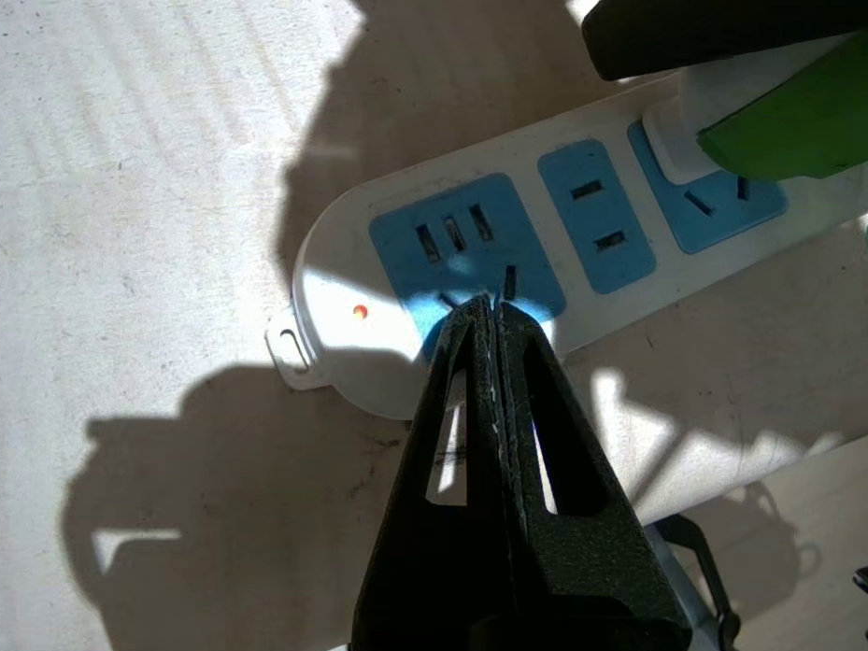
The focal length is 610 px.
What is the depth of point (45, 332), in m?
0.135
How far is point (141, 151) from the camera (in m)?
0.145
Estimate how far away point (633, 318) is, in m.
0.136
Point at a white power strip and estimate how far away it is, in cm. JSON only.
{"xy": [345, 339], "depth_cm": 12.2}
